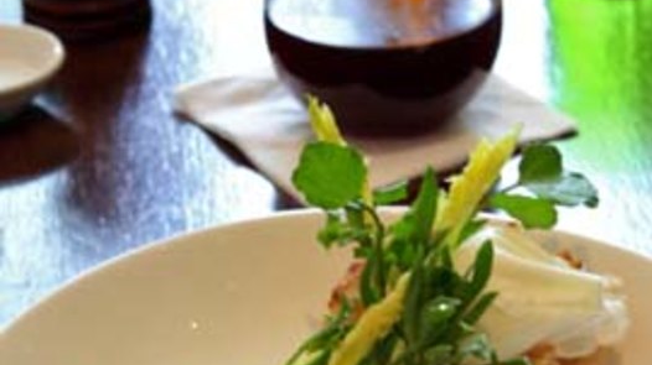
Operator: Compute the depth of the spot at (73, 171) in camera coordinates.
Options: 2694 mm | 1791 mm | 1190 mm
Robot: 1190 mm
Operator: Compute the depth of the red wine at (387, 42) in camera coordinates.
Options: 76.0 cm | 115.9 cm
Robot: 115.9 cm
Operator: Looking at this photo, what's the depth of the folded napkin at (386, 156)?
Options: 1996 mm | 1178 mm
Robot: 1178 mm
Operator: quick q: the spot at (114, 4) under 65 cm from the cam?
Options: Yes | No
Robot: No
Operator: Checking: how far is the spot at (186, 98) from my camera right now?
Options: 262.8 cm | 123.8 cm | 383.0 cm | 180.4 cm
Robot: 123.8 cm
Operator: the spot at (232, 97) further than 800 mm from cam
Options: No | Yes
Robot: Yes
